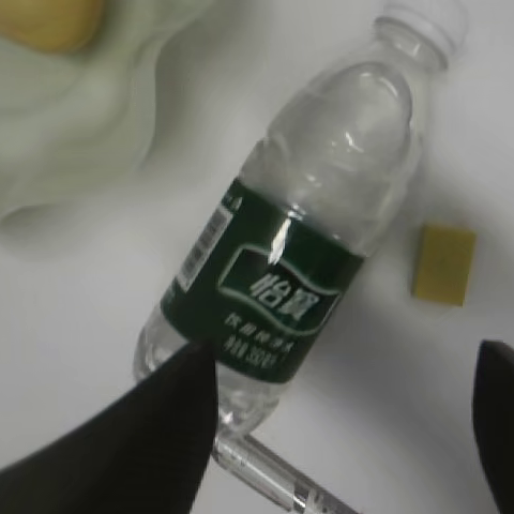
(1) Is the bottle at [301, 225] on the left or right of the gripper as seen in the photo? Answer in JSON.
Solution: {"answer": "left"}
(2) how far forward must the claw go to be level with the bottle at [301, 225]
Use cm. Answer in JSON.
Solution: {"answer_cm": 6.6}
